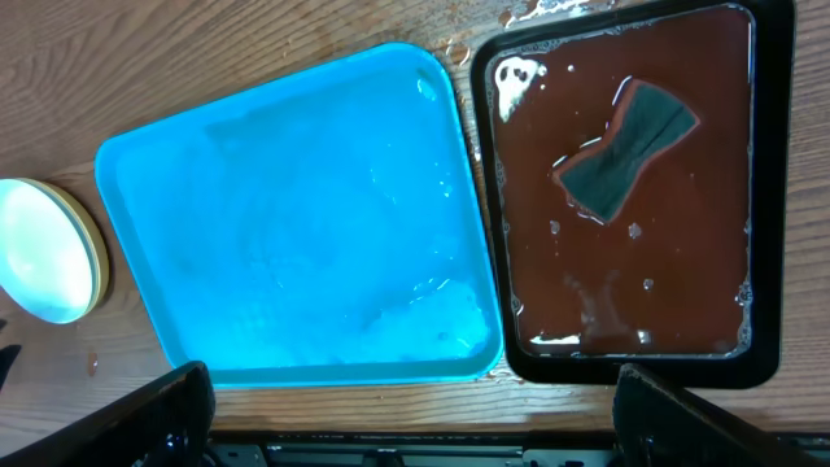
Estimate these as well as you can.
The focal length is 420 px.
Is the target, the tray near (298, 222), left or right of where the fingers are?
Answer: left
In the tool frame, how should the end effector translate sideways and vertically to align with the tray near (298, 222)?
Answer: 4.4 inches left, 3.7 inches down
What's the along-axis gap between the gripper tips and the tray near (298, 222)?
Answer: approximately 12.1 inches
